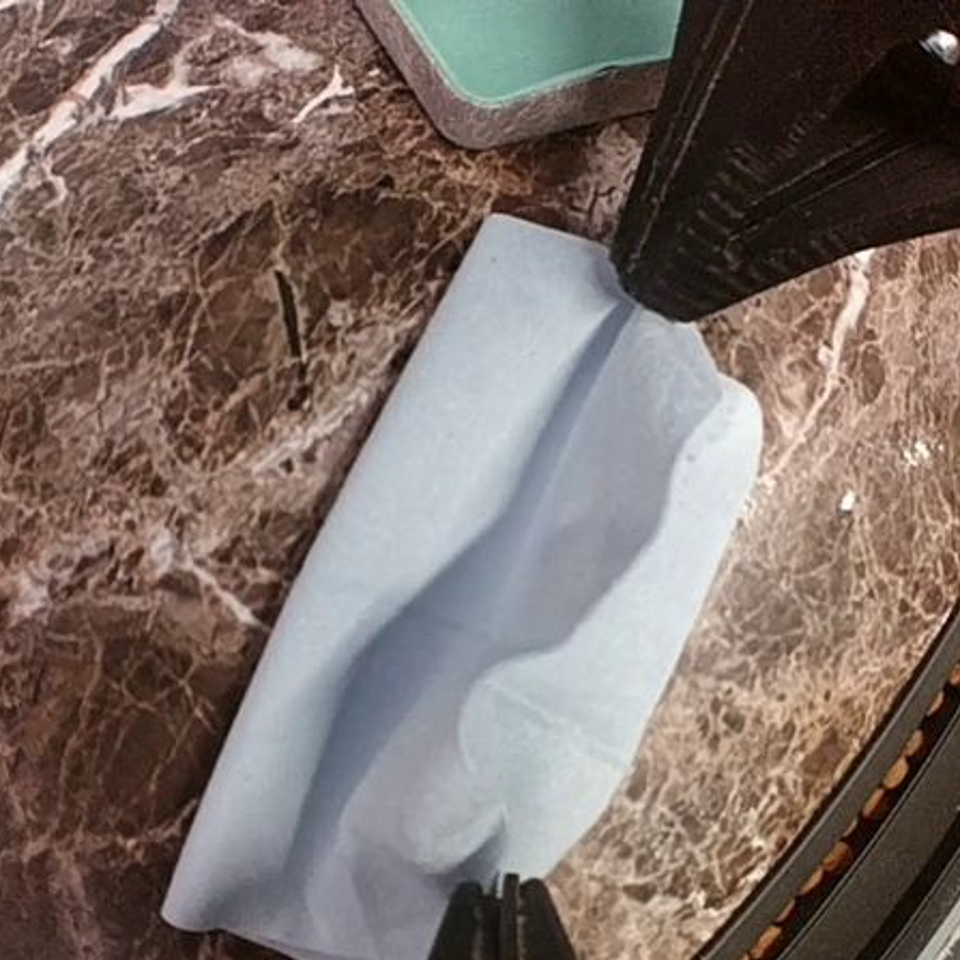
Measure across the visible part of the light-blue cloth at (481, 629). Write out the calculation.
Real size ≈ 6.2 cm
Opposite edges: (312, 551), (651, 708)
Apparent size = √((651 − 312)² + (708 − 551)²) = 374 px
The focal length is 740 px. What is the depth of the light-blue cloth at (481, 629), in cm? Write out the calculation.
Depth = focal length × real size ÷ apparent size = 740 × 6.2 ÷ 374 = 12.3 cm
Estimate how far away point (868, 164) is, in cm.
9.5
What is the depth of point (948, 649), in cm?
15.0
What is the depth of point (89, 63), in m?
0.120
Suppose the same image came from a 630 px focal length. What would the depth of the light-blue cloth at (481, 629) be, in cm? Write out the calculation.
Depth = focal length × real size ÷ apparent size = 630 × 6.2 ÷ 374 = 10.4 cm
